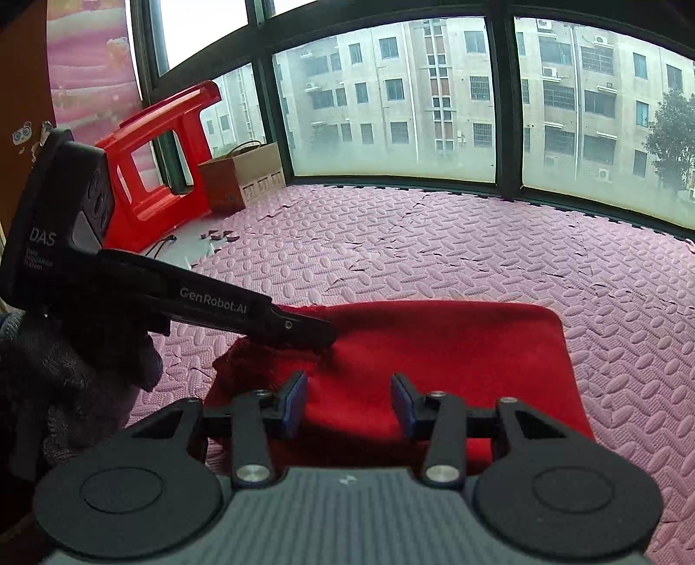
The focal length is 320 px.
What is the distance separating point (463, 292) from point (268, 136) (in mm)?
736

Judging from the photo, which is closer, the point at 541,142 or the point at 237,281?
the point at 237,281

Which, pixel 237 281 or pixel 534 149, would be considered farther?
pixel 534 149

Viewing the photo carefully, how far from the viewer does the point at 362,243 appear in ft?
1.562

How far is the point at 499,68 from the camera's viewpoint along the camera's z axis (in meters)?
0.441

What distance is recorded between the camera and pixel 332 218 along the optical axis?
57.9 cm

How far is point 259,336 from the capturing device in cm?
15.6

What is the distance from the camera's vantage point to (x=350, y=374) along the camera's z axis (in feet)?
0.632

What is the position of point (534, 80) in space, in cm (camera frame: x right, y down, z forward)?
(36.5, -43.1, 44.0)

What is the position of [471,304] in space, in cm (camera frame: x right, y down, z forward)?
(8.9, 0.2, 21.9)

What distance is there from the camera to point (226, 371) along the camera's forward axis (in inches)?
7.71

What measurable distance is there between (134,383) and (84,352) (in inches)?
1.36

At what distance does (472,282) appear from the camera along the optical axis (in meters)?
0.353

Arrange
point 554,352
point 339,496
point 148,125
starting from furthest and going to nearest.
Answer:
point 148,125 → point 554,352 → point 339,496

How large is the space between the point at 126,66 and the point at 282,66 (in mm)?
763

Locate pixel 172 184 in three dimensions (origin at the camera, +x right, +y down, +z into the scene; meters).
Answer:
(-0.728, -0.487, 1.147)

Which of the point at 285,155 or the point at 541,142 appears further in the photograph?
the point at 285,155

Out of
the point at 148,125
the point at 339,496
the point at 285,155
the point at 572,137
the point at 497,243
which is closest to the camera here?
the point at 339,496

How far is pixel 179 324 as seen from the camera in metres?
0.361

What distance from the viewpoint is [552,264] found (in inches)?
14.17

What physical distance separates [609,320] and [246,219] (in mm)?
666

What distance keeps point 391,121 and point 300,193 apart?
0.926 feet

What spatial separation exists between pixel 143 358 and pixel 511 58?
0.703 meters
